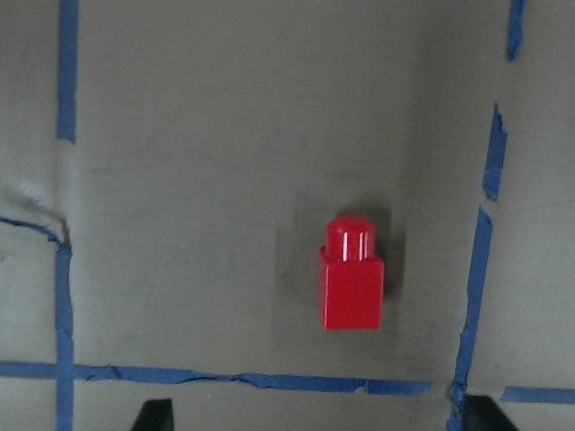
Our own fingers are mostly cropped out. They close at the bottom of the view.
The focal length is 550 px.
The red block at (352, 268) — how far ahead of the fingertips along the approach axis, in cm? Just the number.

13

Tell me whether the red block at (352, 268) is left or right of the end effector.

right

